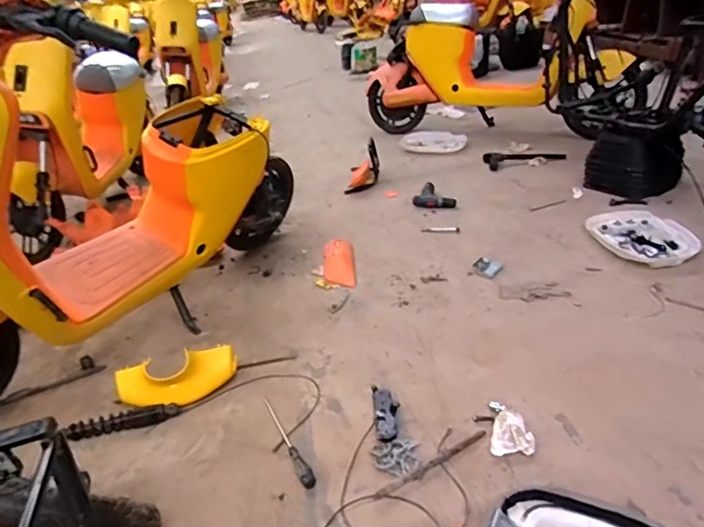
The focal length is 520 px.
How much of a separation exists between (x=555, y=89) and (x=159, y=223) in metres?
1.800

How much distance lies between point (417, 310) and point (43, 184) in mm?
1536

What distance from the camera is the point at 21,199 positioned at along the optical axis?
1914mm

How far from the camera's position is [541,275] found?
5.480ft

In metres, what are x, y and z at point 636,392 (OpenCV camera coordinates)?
(0.649, 0.295, 1.205)

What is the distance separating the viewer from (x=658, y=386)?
121.8 cm

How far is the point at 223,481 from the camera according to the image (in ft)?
3.611

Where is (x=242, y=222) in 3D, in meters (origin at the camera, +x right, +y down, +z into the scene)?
(-0.374, -0.139, 1.766)

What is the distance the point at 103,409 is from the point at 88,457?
13.9 cm

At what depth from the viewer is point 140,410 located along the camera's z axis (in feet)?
4.127

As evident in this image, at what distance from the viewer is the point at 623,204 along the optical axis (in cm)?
208.2

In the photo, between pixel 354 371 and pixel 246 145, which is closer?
pixel 354 371

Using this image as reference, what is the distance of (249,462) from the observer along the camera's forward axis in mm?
1136

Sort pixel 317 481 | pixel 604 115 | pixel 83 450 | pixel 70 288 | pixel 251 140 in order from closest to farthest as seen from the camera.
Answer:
pixel 317 481
pixel 83 450
pixel 70 288
pixel 251 140
pixel 604 115

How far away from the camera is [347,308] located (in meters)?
1.627

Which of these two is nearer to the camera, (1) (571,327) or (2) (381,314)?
(1) (571,327)

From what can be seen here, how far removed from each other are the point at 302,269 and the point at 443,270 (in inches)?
19.24

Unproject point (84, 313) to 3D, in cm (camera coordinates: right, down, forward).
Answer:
(-67.3, 12.7, 129.6)

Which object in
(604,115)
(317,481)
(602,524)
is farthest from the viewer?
(604,115)

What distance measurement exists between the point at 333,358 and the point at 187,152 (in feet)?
2.268

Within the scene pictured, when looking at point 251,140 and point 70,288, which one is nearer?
point 70,288

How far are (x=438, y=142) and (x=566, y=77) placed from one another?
0.741 m

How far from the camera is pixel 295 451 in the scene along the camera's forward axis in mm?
1128
